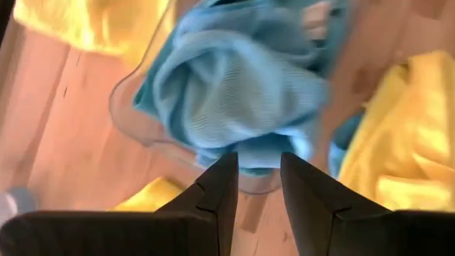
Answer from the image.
- How far should the end effector advance along its axis to be level with the yellow cloth at (x=410, y=167), in centimeters?
= 13
- To center the gripper on the yellow cloth at (x=410, y=167), go left or right?
= right
- Tell me which way, left or right, the TCP should go for the teal towel at (x=232, y=92).
= left
- Given the wrist camera frame, should the end effector be moved up or down to point directly at the teal towel at (x=232, y=92)?
= up
- As seen by the hand camera, should the hand move up or down to line up on the yellow cloth at (x=410, y=167)?
= down
- How far should I advance the hand so its fingertips are level with the teal towel at (x=232, y=92), in centimeters?
= 9
